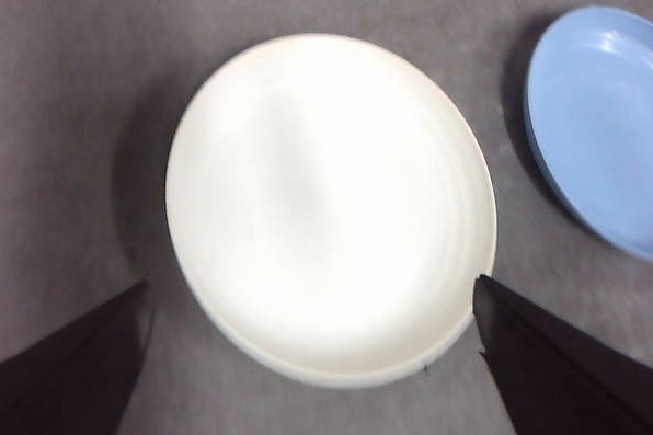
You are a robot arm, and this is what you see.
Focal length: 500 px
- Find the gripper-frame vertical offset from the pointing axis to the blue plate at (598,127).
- Shift 3.4 cm down.
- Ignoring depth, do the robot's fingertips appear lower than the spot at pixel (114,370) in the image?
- No.
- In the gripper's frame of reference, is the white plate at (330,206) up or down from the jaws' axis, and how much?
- Shift 5.8 cm down.
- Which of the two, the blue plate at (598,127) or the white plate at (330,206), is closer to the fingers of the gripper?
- The white plate is the nearer one.
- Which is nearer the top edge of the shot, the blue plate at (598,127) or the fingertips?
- The blue plate at (598,127) is nearer the top of the shot than the fingertips.
